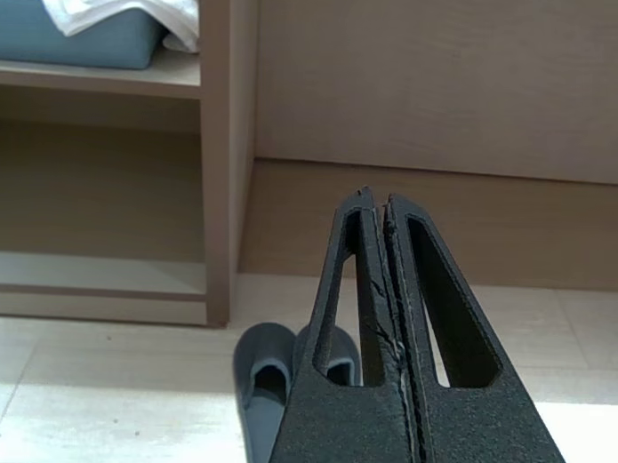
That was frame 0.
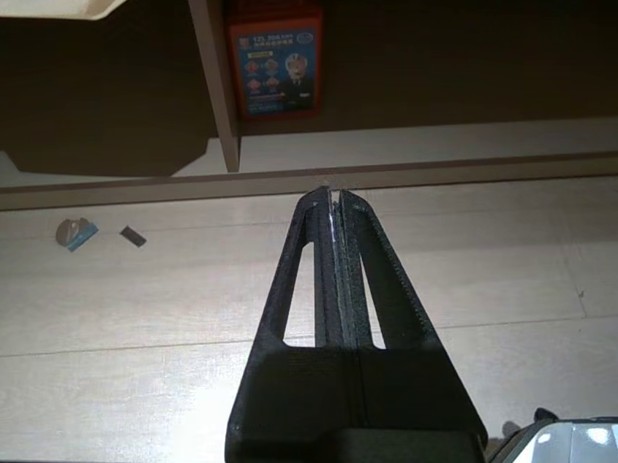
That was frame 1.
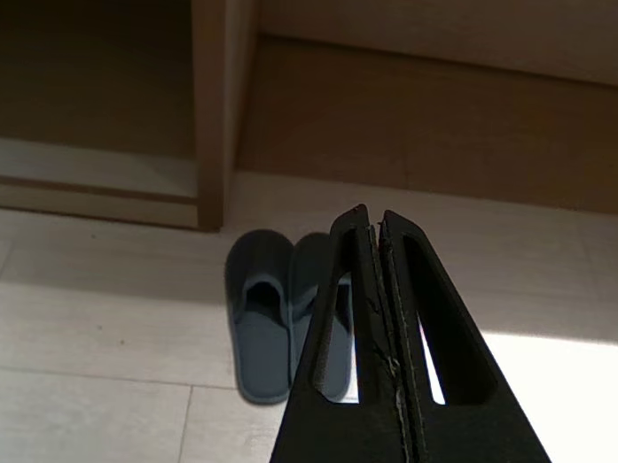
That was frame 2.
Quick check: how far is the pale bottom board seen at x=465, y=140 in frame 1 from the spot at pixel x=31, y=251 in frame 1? About 740 mm apart.
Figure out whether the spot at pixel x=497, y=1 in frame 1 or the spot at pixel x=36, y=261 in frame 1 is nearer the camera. The spot at pixel x=36, y=261 in frame 1 is nearer the lens.
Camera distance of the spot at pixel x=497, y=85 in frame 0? The spot at pixel x=497, y=85 in frame 0 sits about 1248 mm away.
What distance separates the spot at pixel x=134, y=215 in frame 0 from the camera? The camera is 1037 mm from the spot at pixel x=134, y=215 in frame 0.
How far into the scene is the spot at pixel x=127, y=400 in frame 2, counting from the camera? It's about 715 mm away.
